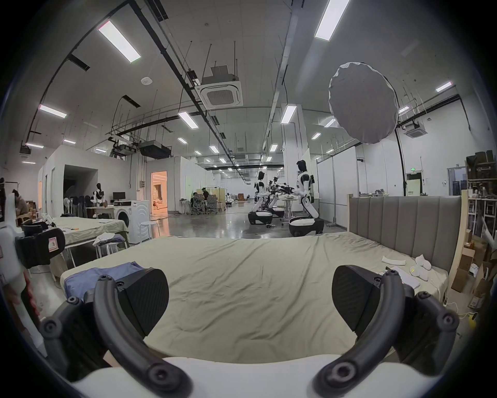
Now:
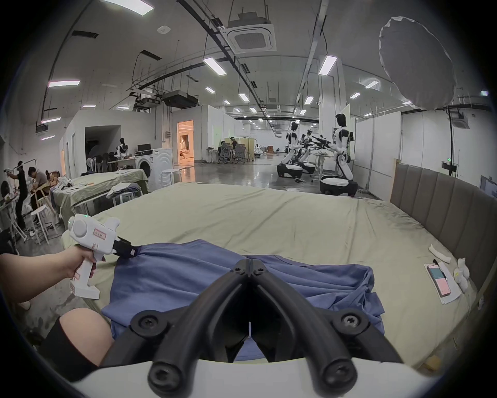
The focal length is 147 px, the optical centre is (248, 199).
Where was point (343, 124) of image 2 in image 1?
[304, 169]
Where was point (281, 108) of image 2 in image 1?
[248, 156]
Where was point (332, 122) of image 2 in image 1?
[295, 167]
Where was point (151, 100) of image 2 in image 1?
[127, 147]
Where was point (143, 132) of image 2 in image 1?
[118, 179]
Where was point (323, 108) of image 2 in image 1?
[287, 153]
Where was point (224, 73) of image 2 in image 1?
[196, 127]
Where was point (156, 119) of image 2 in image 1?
[131, 167]
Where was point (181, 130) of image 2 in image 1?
[155, 180]
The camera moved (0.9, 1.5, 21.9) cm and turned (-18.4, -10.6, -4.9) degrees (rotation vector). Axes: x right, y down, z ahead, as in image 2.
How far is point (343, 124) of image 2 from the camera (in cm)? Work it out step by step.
Match in image 1: (304, 169)
Lens distortion: too large to triangulate
Depth ≈ 208.9 cm
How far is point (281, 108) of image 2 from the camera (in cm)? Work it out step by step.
Match in image 1: (248, 156)
Lens distortion: too large to triangulate
Depth ≈ 780.4 cm
